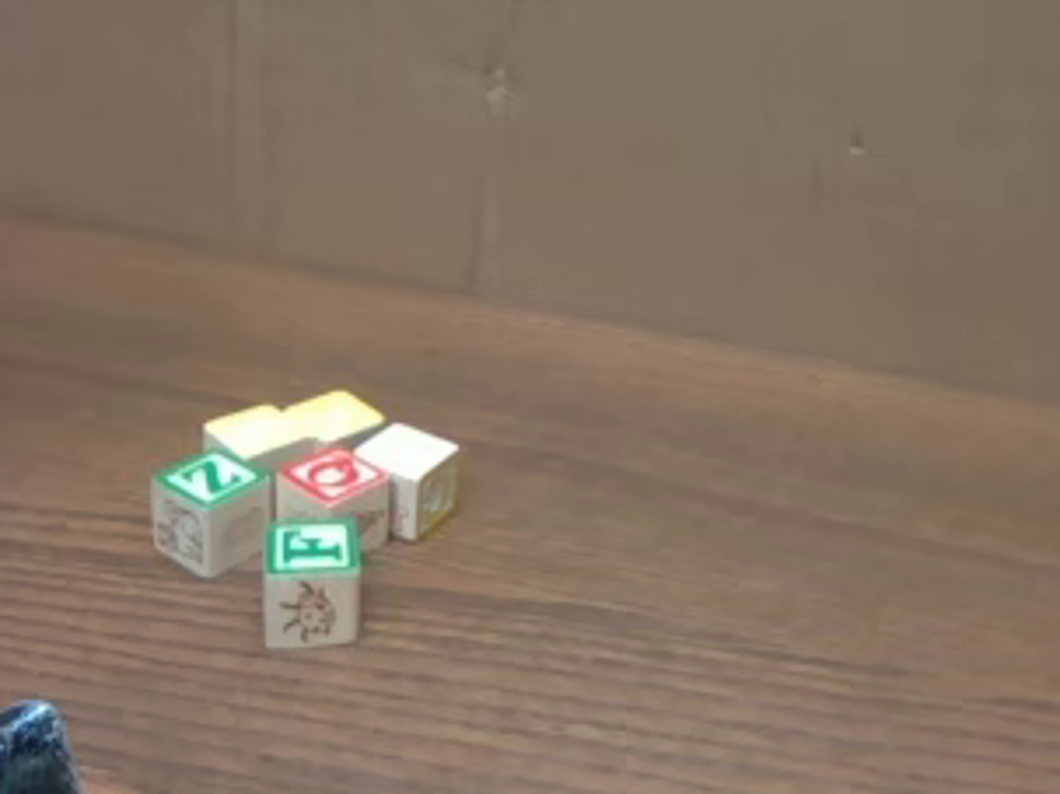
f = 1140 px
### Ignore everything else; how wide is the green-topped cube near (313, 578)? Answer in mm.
30 millimetres

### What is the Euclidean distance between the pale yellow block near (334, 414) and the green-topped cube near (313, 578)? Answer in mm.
106 millimetres

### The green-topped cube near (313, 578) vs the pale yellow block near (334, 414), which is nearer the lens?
the green-topped cube

